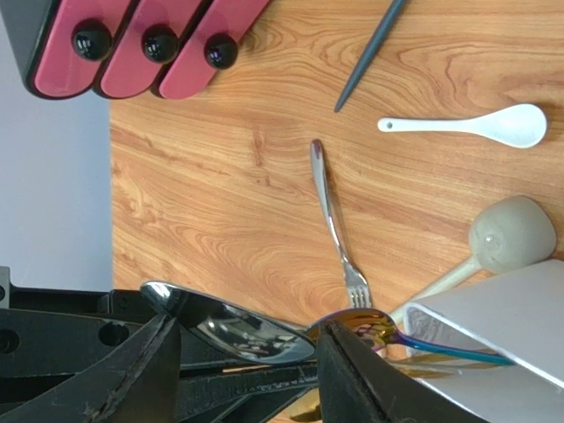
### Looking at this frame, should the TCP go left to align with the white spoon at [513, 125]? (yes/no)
no

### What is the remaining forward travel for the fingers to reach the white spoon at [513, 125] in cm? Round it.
19

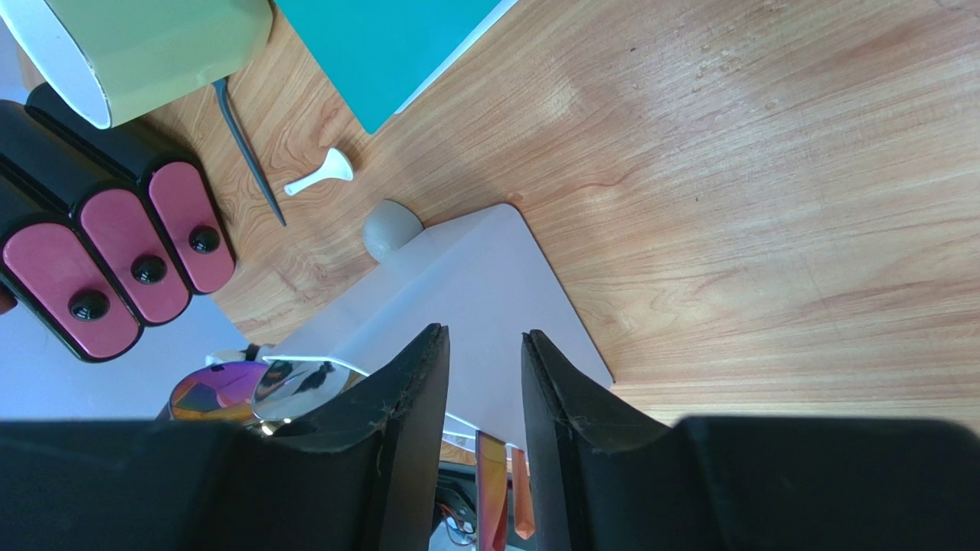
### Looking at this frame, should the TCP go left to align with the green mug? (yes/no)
yes

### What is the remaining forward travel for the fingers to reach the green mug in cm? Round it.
15

